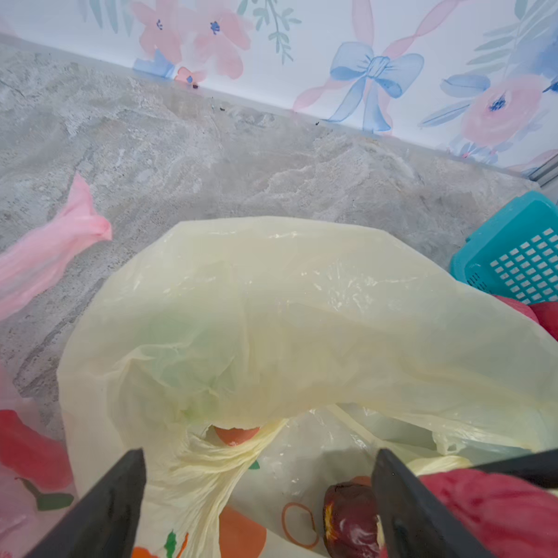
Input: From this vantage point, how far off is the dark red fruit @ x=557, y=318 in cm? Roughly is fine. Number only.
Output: 36
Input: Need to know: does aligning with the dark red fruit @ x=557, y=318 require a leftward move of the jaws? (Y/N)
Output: N.
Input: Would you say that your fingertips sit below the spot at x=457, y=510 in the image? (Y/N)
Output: N.
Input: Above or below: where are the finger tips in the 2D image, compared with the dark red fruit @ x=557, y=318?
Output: Below.
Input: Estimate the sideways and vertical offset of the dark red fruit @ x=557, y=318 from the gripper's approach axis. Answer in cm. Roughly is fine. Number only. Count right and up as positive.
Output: (34, -11)
